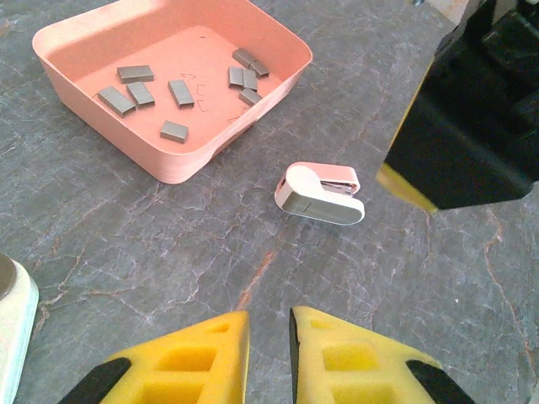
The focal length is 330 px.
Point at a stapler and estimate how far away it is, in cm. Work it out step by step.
Pixel: (317, 191)
Opposite edges: (277, 188), (352, 196)
Apparent size = sqrt((352 - 277)^2 + (196 - 188)^2) = 75 px
Actual size: about 5.5 cm
Depth = focal length * actual size / apparent size = 330 * 5.5 / 75 = 24.2 cm
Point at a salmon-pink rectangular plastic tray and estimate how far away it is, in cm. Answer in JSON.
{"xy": [186, 38], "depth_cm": 31.1}
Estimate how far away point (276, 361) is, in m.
0.194
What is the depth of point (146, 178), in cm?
22.7
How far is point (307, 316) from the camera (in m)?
0.083
